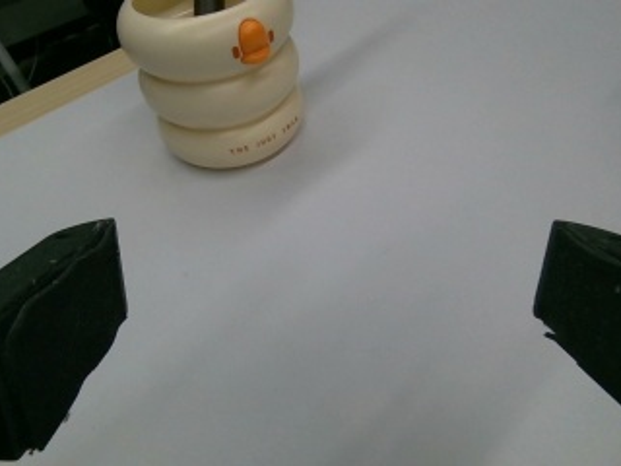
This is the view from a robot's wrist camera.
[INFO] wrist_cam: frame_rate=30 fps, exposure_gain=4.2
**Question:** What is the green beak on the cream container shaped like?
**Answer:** The beak is orange, not green.

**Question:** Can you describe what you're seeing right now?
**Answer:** A cream, ring-stacked container with a duck-like face stands on a pale tabletop, with dark gripper fingers at the left and right edges.

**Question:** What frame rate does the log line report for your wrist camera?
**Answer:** 30 fps

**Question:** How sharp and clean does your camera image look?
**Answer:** The image is a bit soft and grainy, with muted colors.

**Question:** Say the depth of the surface at (x=224, y=385).
**Answer:** Approximately 0.191 m.

